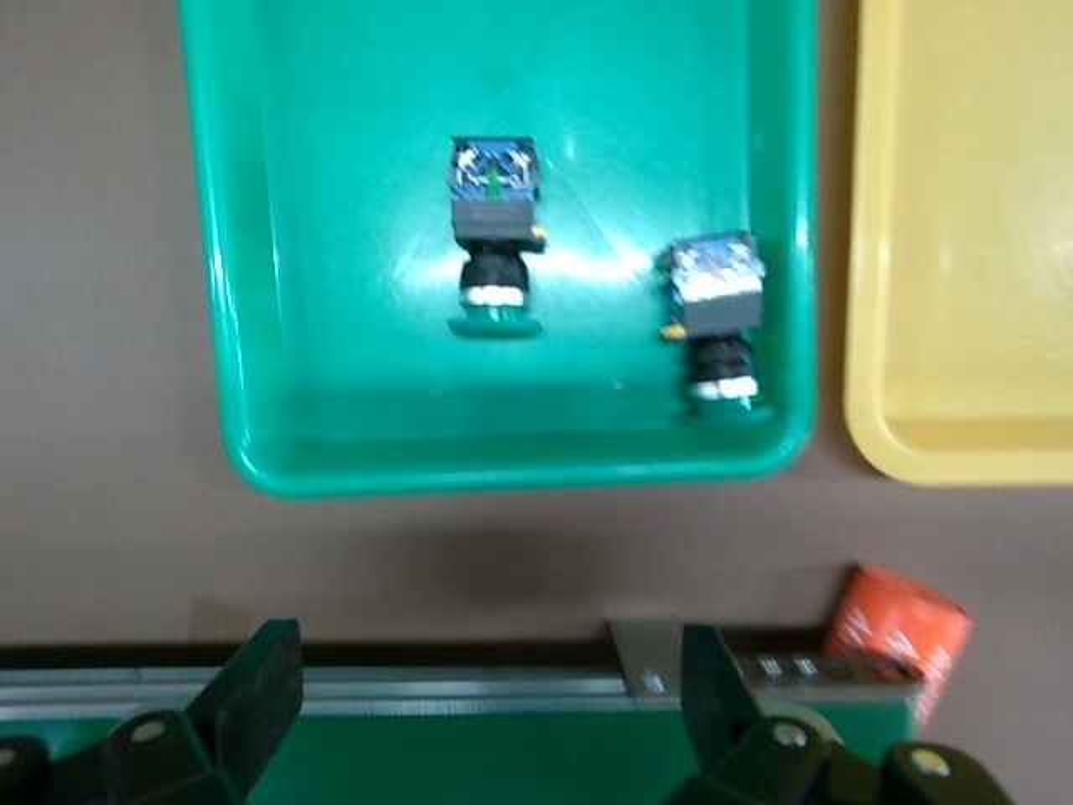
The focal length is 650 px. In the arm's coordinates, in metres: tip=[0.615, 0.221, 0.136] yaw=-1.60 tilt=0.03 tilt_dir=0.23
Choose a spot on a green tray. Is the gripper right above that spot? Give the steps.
Green tray: pixel (668, 113)
Spot straight below the gripper: (517, 507)
Error right in the image ≈ 0.068 m
Error up in the image ≈ 0.176 m
Image right, in the arm's axes = (cos(yaw), sin(yaw)) = (cos(-1.60), sin(-1.60)) = (-0.029, -1.000)
Image up, in the arm's axes = (-sin(yaw), cos(yaw)) = (1.000, -0.029)
Move = error right × image right + error up × image up = 0.068 × (-0.029, -1.000) + 0.176 × (1.000, -0.029) = (0.174, -0.073) m
Target = tip + move = (0.615, 0.221) + (0.174, -0.073) = (0.789, 0.148) m
Length of the move = √(0.174² + (-0.073)²) = 0.189 m
Lined up (within 0.02 m)? 0.189 ≥ 0.02, so no
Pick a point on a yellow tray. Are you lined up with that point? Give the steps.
Yellow tray: pixel (959, 351)
Spot straight below the gripper: (517, 507)
Error right in the image ≈ 0.203 m
Error up in the image ≈ 0.071 m
Image right, in the arm's axes = (cos(yaw), sin(yaw)) = (cos(-1.60), sin(-1.60)) = (-0.029, -1.000)
Image up, in the arm's axes = (-sin(yaw), cos(yaw)) = (1.000, -0.029)
Move = error right × image right + error up × image up = 0.203 × (-0.029, -1.000) + 0.071 × (1.000, -0.029) = (0.065, -0.205) m
Target = tip + move = (0.615, 0.221) + (0.065, -0.205) = (0.680, 0.016) m
Length of the move = √(0.065² + (-0.205)²) = 0.215 m
Lined up (within 0.02 m)? 0.215 ≥ 0.02, so no
